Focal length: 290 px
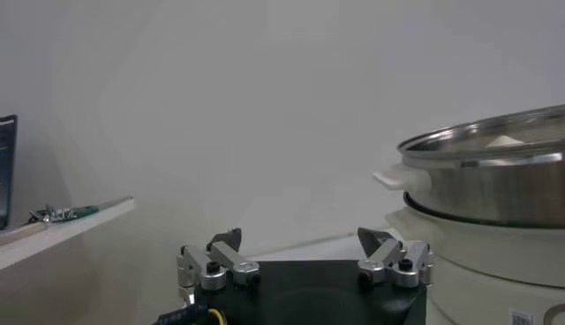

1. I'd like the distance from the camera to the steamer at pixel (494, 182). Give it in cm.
25.0 cm
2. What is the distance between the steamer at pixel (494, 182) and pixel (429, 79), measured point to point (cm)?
45.8 cm
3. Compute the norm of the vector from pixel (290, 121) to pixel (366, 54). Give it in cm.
22.3 cm
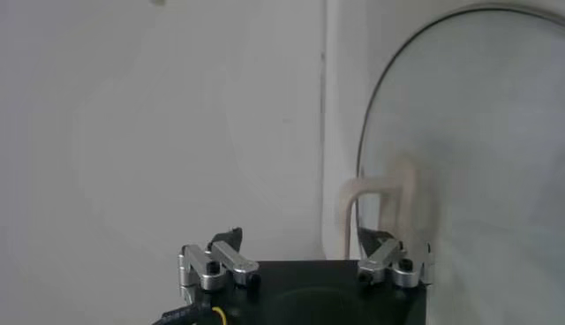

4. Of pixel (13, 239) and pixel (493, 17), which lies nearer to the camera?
pixel (493, 17)
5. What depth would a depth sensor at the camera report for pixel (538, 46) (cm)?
12.5 cm
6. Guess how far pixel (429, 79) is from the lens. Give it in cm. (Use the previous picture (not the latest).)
63.6 cm
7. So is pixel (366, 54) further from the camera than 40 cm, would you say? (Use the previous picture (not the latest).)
yep
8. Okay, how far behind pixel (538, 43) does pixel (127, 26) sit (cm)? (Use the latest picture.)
31.0 cm
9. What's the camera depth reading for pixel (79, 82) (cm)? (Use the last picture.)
44.8 cm
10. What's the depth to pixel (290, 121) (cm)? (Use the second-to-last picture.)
65.8 cm
